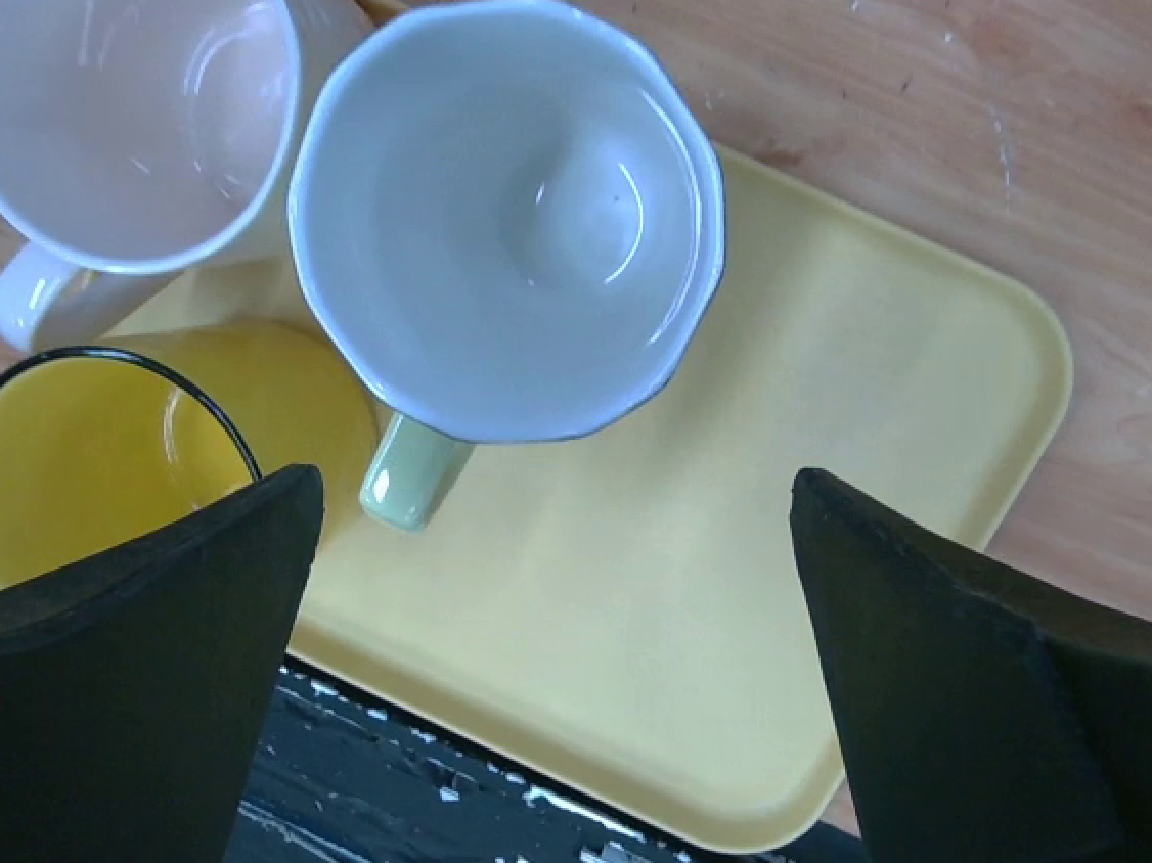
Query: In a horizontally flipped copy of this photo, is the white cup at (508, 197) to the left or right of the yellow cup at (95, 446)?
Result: Left
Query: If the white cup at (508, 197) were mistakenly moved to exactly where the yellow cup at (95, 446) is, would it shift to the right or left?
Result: Left
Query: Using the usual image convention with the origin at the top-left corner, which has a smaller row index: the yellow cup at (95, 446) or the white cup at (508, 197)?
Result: The white cup
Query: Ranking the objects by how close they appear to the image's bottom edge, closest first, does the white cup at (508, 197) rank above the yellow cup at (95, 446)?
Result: No
